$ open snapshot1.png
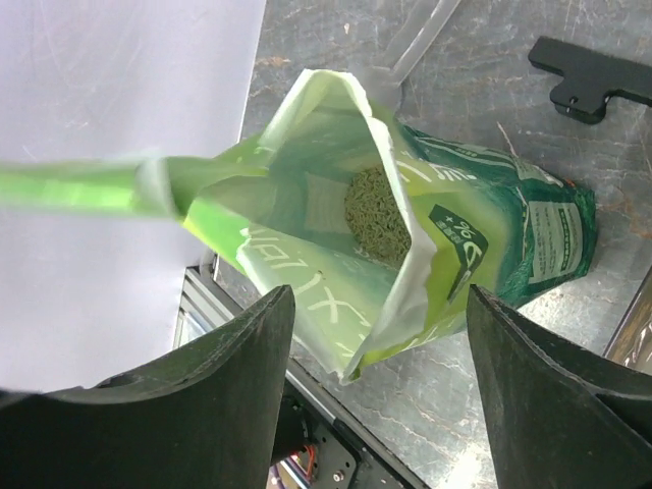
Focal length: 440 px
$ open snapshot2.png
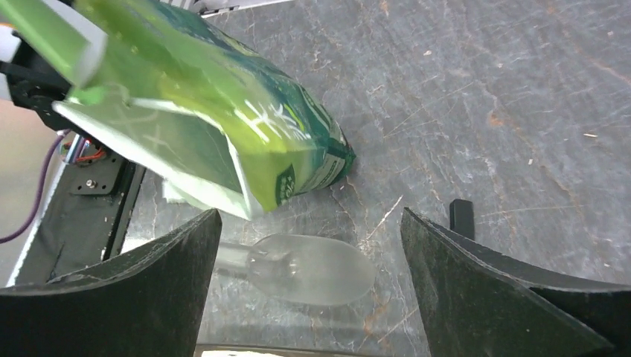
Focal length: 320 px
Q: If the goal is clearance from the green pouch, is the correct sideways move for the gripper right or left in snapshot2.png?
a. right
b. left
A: a
